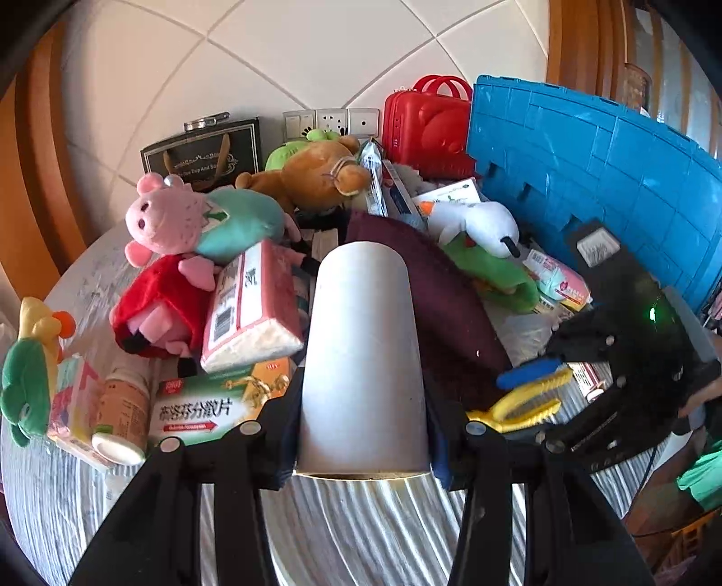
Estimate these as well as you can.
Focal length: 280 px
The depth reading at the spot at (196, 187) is 48.6 centimeters.
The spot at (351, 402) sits 8.5 centimeters from the camera.
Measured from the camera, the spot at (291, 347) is 21.3 centimeters away.
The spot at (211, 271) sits 25.3 centimeters from the camera.
